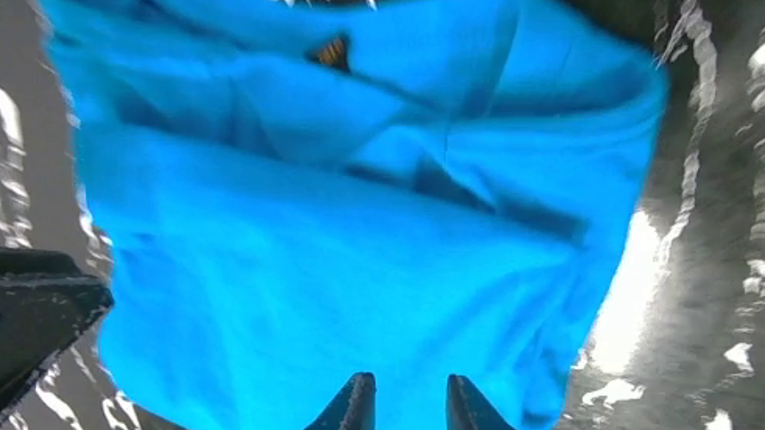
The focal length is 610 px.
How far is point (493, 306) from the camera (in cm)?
21.2
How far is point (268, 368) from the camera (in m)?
0.252
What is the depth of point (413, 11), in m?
0.202
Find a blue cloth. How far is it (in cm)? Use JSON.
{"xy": [412, 218], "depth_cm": 20.8}
